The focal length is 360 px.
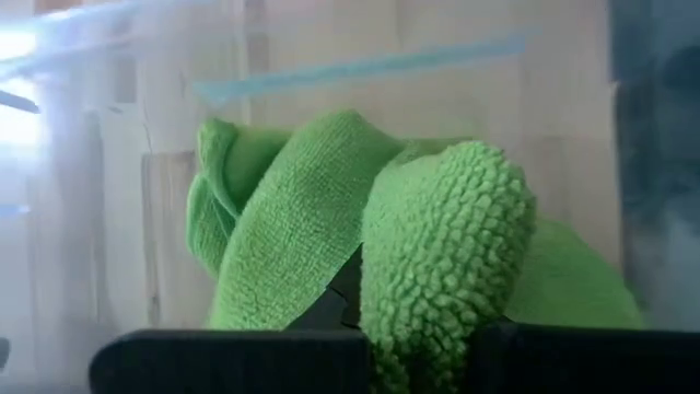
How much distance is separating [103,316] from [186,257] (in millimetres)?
84

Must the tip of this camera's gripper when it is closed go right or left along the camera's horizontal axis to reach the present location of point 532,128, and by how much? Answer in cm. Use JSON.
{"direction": "right", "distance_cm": 10.2}

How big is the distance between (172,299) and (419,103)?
0.223m

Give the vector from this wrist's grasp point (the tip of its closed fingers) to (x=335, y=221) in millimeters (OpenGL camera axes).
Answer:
(-16, 11, -18)

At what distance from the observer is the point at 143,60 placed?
26.0 centimetres

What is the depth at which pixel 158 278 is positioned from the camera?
0.259 metres

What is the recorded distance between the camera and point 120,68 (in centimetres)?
26.3

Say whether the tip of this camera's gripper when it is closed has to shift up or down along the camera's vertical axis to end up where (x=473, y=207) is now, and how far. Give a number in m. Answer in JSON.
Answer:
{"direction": "up", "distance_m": 0.018}

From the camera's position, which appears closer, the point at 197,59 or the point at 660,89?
the point at 660,89

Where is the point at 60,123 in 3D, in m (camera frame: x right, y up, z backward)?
(-0.226, 0.059, -0.271)

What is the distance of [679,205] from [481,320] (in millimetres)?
225

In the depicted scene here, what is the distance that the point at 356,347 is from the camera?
0.113ft

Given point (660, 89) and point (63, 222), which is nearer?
point (660, 89)

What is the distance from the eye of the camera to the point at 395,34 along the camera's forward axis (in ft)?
0.761

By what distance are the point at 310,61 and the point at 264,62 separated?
33 mm

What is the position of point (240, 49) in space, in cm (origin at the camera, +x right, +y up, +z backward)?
(-7.9, 10.6, -24.9)

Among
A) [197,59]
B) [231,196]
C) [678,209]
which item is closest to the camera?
[231,196]

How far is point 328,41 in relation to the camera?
239mm

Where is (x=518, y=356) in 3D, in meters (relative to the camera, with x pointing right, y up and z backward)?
(0.018, -0.016, -0.037)

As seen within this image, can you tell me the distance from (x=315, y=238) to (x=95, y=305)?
9.43 inches

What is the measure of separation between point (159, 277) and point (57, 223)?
0.095 meters

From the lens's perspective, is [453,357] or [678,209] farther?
[678,209]

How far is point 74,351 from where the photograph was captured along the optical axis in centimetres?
26.9

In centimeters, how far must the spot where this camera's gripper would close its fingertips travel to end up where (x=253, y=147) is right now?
8.7

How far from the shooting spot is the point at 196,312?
254mm

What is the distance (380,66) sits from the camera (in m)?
0.233

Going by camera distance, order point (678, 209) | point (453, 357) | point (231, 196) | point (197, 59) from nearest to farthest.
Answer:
point (453, 357), point (231, 196), point (678, 209), point (197, 59)
